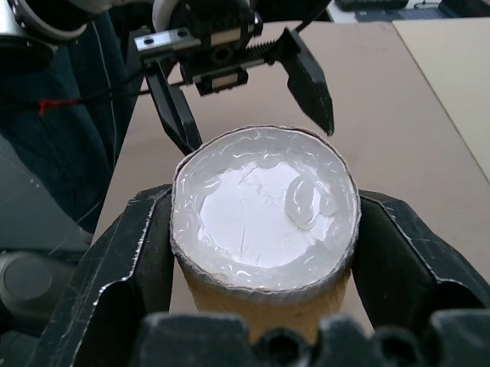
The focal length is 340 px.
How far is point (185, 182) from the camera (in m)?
0.094
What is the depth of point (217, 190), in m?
0.093
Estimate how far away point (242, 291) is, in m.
0.074
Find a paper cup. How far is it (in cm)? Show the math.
Position in the image: (267, 201)
Edge pixels: (170, 232), (356, 234)
Span in pixels = sqrt((356 - 170)^2 + (234 - 232)^2) = 186 px
True span: about 4.6 cm
Distance = focal length * true span / span in pixels = 340 * 4.6 / 186 = 8.4 cm
